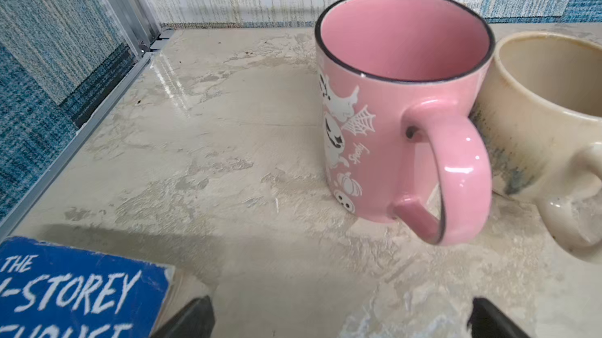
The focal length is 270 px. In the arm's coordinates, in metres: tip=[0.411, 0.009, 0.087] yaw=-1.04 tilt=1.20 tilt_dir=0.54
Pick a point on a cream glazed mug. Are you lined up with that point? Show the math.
Cream glazed mug: pixel (548, 131)
Spot straight below the gripper: (340, 327)
Error right in the picture ≈ 0.110 m
Error up in the picture ≈ 0.069 m
Picture right, in the arm's axes = (cos(yaw), sin(yaw)) = (cos(-1.04), sin(-1.04)) = (0.506, -0.862)
Picture up, in the arm's axes = (-sin(yaw), cos(yaw)) = (0.862, 0.506)
Move = error right · picture right + error up · picture up = 0.110 · (0.506, -0.862) + 0.069 · (0.862, 0.506) = (0.115, -0.060) m
Goal = tip + move = (0.411, 0.009) + (0.115, -0.060) = (0.526, -0.051) m
Distance to move = √(0.115² + (-0.060)²) = 0.130 m
Lined up (within 0.02 m)? 0.130 ≥ 0.02, so no
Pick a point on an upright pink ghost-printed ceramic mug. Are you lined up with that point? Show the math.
Upright pink ghost-printed ceramic mug: pixel (370, 147)
Spot straight below the gripper: (340, 327)
Error right in the picture ≈ 0.016 m
Error up in the picture ≈ 0.059 m
Picture right, in the arm's axes = (cos(yaw), sin(yaw)) = (cos(-1.04), sin(-1.04)) = (0.506, -0.862)
Picture up, in the arm's axes = (-sin(yaw), cos(yaw)) = (0.862, 0.506)
Move = error right · picture right + error up · picture up = 0.016 · (0.506, -0.862) + 0.059 · (0.862, 0.506) = (0.059, 0.016) m
Goal = tip + move = (0.411, 0.009) + (0.059, 0.016) = (0.470, 0.025) m
Distance to move = √(0.059² + 0.016²) = 0.061 m
Lined up (within 0.02 m)? 0.061 ≥ 0.02, so no
